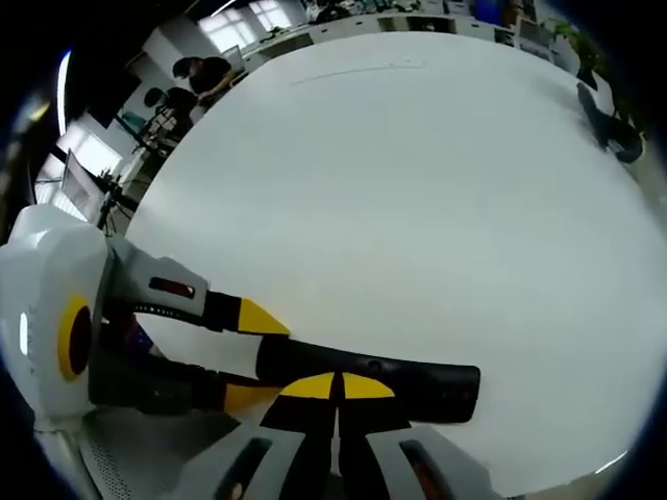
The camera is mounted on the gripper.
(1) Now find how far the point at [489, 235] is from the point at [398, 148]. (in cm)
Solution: 12.6
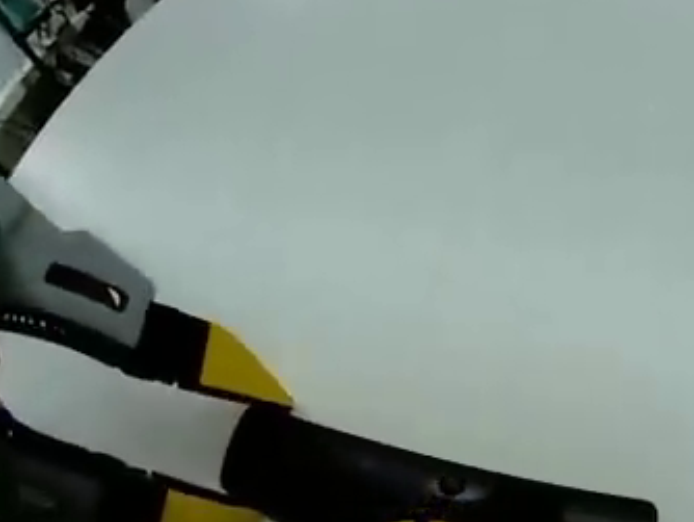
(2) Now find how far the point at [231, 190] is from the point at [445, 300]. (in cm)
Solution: 15.2
